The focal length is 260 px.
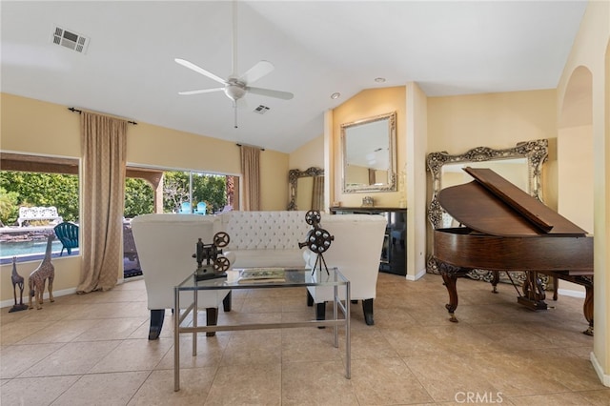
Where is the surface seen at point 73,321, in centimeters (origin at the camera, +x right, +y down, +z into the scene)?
(-255, 131, 284)

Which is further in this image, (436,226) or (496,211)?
(436,226)

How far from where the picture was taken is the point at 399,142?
4.55 m

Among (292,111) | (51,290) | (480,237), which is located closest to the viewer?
(480,237)

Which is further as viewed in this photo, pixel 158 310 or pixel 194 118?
pixel 194 118

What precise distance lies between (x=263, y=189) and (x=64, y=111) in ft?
12.9

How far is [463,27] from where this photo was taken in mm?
2914

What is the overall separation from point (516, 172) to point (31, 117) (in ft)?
23.3

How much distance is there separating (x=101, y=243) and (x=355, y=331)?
392cm

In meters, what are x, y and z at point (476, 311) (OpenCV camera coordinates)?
(2.00, 1.27, 3.02)

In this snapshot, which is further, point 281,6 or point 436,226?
point 436,226

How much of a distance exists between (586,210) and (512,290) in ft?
4.64

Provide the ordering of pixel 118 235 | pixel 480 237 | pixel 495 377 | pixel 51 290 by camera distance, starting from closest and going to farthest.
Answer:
pixel 495 377, pixel 480 237, pixel 51 290, pixel 118 235

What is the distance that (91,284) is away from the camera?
3832 millimetres

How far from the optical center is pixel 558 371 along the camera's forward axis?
6.33ft

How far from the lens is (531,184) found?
155 inches

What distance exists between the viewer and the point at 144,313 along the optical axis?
3080 mm

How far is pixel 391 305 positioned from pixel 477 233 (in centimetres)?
132

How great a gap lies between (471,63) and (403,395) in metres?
4.06

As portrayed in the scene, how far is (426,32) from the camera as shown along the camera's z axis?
3.07 m

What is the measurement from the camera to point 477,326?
2637 mm

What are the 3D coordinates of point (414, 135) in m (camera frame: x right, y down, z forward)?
(1.83, -1.13, 4.32)

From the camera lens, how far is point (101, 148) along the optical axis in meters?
3.98
